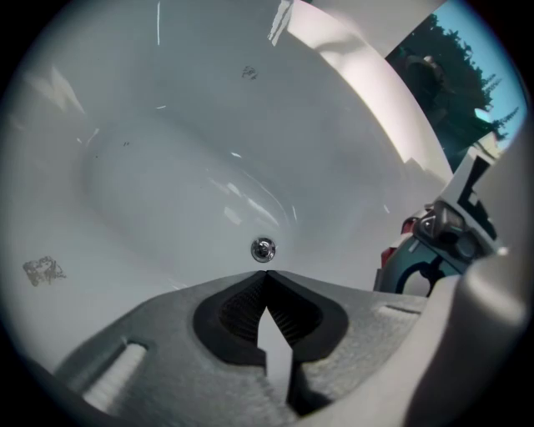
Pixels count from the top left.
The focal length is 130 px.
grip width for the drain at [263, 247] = 6.6 centimetres
